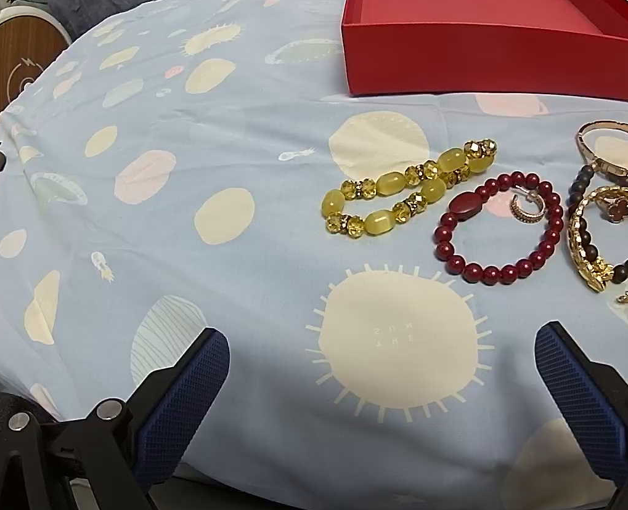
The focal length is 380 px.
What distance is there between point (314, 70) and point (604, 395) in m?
0.257

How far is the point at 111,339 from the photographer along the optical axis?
0.157 m

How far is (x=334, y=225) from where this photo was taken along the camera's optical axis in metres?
0.171

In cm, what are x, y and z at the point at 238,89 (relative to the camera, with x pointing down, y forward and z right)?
(-11.8, 25.3, -5.8)

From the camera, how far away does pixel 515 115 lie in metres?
0.189

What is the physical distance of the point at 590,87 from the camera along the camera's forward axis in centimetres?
18.1

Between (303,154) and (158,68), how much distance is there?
221mm

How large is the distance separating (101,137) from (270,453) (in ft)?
0.872

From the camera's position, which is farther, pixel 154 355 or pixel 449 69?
pixel 449 69

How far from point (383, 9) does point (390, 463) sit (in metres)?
0.351

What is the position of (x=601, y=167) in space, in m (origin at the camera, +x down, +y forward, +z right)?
(-0.044, 0.156, 0.152)

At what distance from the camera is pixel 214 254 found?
178 millimetres

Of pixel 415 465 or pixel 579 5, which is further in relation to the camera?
pixel 579 5

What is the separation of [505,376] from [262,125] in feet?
0.624

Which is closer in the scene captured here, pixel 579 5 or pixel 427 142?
pixel 427 142

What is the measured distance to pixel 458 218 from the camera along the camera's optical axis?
0.160m

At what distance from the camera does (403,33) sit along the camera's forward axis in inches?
7.12

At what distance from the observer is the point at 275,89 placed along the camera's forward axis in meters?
0.243

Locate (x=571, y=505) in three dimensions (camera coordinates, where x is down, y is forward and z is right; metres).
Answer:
(0.094, 0.090, 0.085)

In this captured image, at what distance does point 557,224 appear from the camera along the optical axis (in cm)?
14.5

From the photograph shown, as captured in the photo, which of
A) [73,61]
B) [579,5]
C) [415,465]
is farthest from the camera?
[73,61]

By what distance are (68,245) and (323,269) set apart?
0.510 ft

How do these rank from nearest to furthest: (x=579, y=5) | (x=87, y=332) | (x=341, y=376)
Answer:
1. (x=341, y=376)
2. (x=87, y=332)
3. (x=579, y=5)
